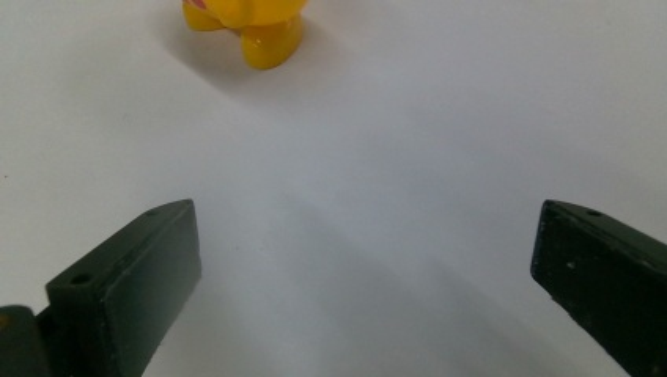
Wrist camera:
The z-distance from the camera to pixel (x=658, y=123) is 16.0cm.
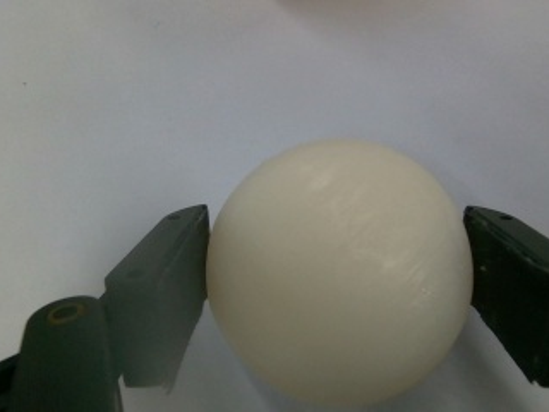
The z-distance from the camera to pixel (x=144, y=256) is 7.5cm.
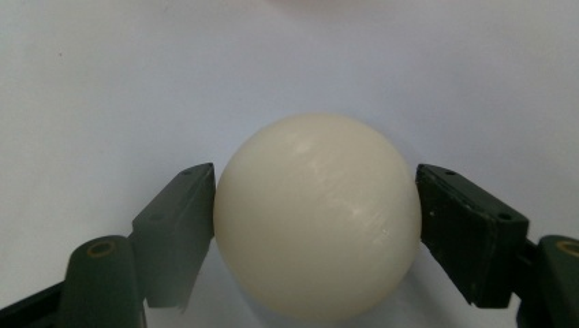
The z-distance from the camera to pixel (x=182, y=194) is 7.7cm.
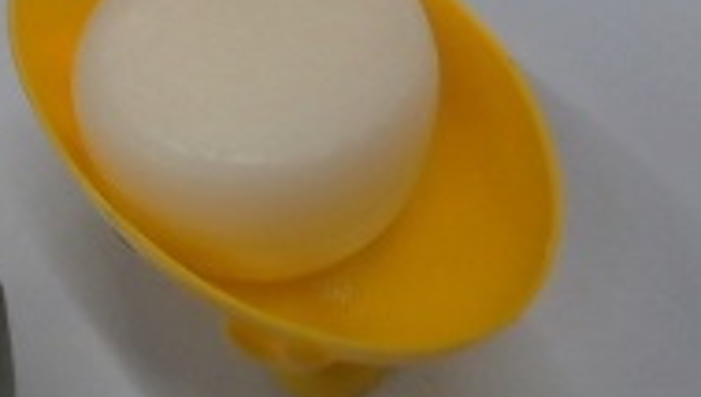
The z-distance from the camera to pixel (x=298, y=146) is 13.1cm.
